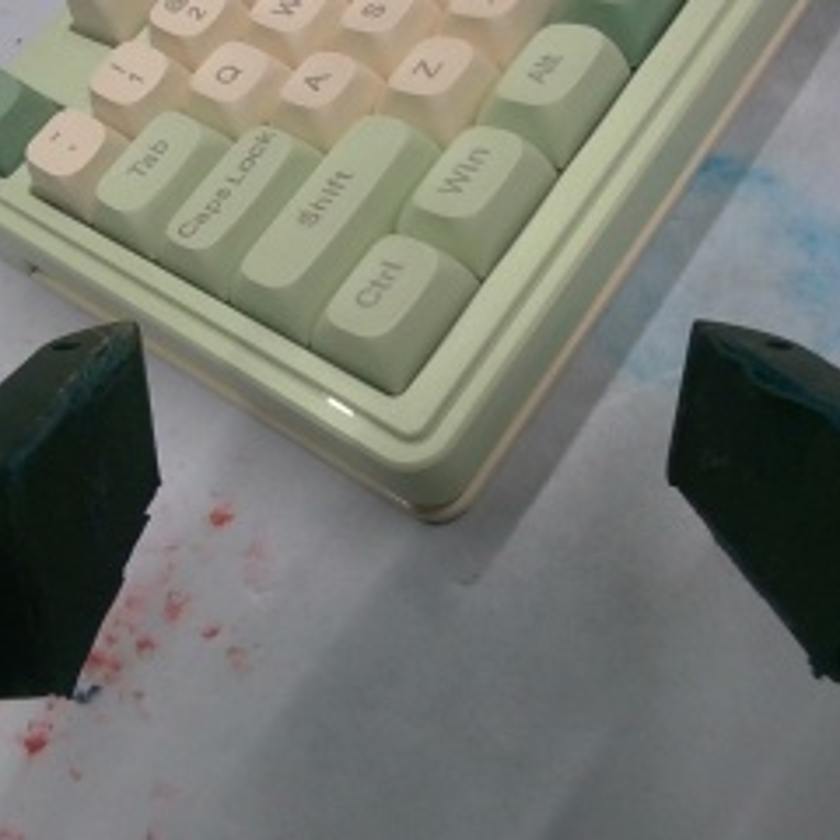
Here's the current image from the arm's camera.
Question: The Ctrl key near (386, 302): how wide?
Answer: 1.7 cm

Question: From the camera, how far is the keyboard near (404, 435)?
Answer: 11.2 cm

